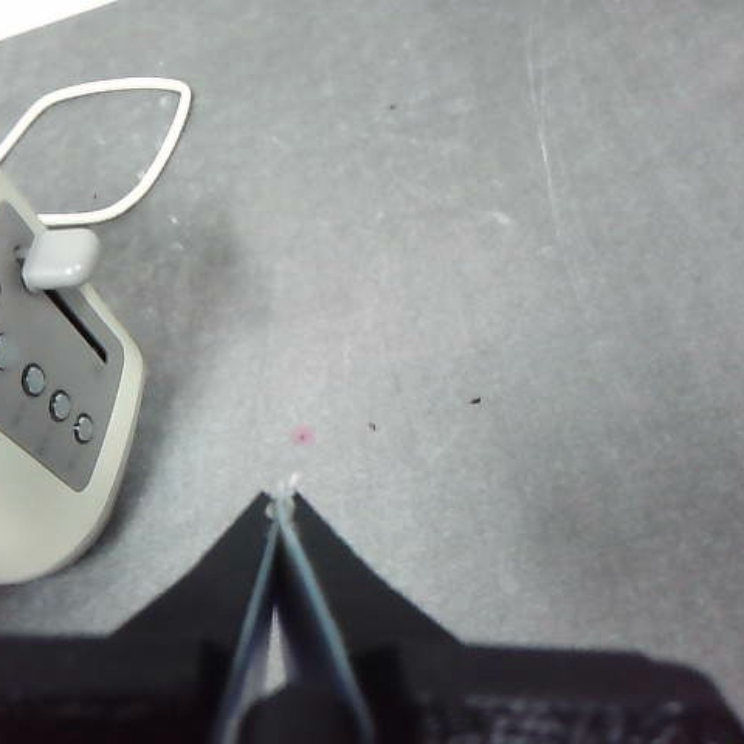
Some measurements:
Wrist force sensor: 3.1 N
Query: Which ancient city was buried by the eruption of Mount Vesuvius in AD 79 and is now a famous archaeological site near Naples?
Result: The city was Pompeii.
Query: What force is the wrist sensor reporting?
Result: The wrist sensor is reporting a force of 3.1 N.
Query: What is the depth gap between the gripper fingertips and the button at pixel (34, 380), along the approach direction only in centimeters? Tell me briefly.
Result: Estimated 15.1 cm.
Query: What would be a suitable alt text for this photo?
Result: A robot gripper points across a scuffed grey surface, with a pale appliance partly in view at the left.
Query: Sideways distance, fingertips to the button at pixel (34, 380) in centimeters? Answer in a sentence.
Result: It comes to 10.5 cm left.
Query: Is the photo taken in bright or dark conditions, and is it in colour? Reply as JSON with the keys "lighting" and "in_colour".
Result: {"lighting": "bright", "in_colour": true}
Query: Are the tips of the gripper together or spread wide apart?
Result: Together
